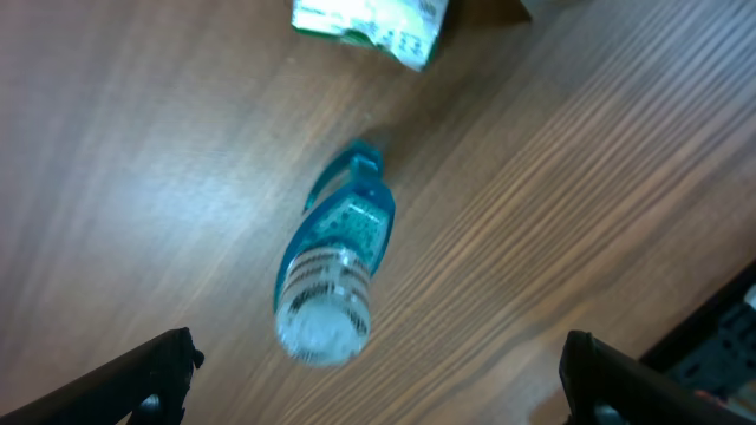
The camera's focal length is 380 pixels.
<question>After turning the picture upside down, would the bottle @ column 334, row 253 end up nearer the bottom edge than the green packet @ column 392, row 25?</question>
<answer>No</answer>
<question>Would the bottle @ column 334, row 253 need a longer hook than the green packet @ column 392, row 25 to pull it in to the camera?</question>
<answer>No</answer>
